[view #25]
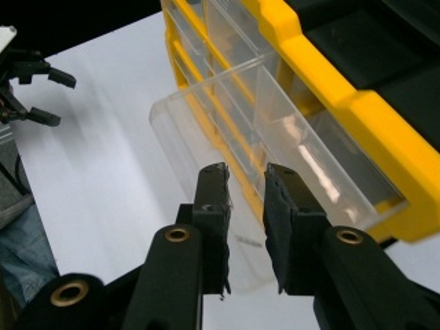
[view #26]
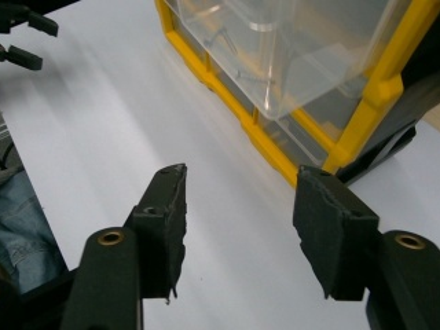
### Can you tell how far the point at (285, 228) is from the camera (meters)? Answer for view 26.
0.356 metres.

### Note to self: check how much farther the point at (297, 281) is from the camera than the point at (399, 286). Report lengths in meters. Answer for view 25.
0.023 metres.

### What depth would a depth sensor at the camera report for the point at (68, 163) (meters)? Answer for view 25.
0.503 metres.

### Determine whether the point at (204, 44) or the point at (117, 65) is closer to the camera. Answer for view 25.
The point at (204, 44).

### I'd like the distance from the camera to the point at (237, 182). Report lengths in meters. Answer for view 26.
0.391 metres.

